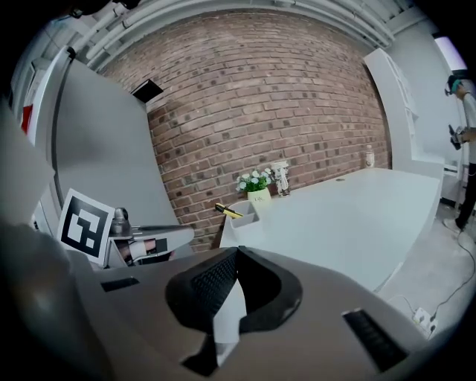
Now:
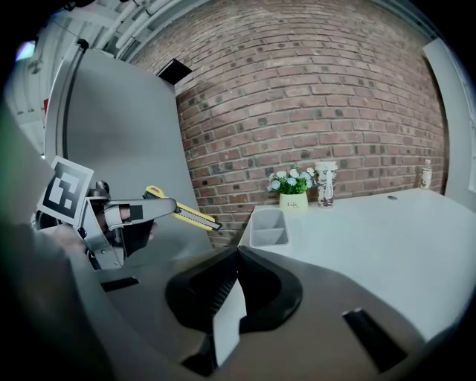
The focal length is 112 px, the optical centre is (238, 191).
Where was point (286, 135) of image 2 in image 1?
[246, 145]
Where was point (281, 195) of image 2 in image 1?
[248, 193]
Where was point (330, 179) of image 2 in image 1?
[284, 174]
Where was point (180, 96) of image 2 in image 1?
[150, 113]
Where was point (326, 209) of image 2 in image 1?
[285, 198]
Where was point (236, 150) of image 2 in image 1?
[205, 161]
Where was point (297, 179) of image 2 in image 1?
[258, 178]
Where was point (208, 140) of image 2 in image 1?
[179, 154]
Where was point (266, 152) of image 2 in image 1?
[231, 160]
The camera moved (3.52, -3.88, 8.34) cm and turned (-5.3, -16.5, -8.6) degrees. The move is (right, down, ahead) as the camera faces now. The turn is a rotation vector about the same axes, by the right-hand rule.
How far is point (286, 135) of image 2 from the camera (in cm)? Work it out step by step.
In image 1: (246, 145)
Lens distortion: too large to triangulate
Estimated depth ≈ 43.9 cm
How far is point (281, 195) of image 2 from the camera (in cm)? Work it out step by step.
In image 1: (248, 193)
Lens distortion: small
With the camera's turn undone = (248, 193) rotated by (5.3, 16.5, 8.6) degrees = (283, 187)
Disparity in y = 187 - 195 = -8 px, too small to triangulate
Estimated depth ≈ 45.8 cm
